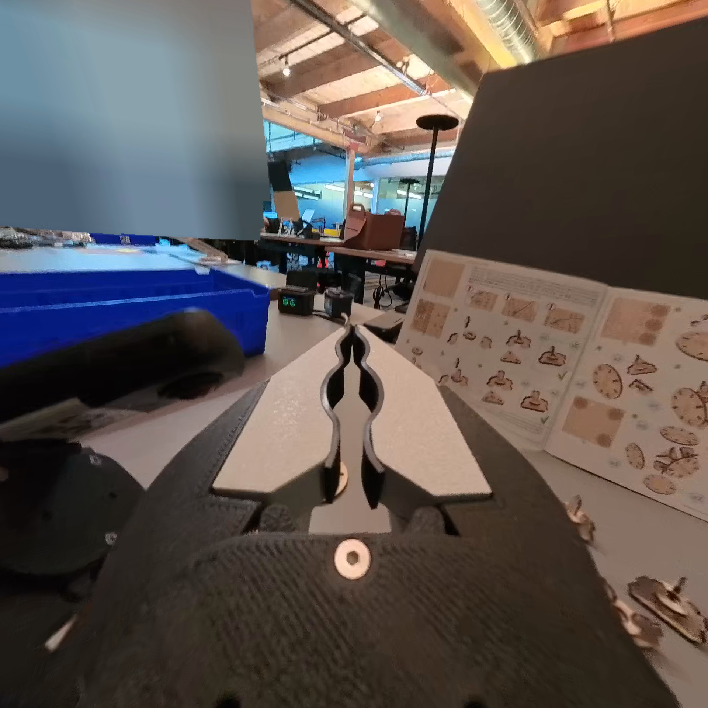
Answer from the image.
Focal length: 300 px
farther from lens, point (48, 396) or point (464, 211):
point (464, 211)
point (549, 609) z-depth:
4 centimetres
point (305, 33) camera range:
410 centimetres
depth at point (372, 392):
10 centimetres
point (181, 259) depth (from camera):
116 centimetres
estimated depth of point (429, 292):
35 centimetres
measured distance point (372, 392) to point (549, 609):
7 centimetres
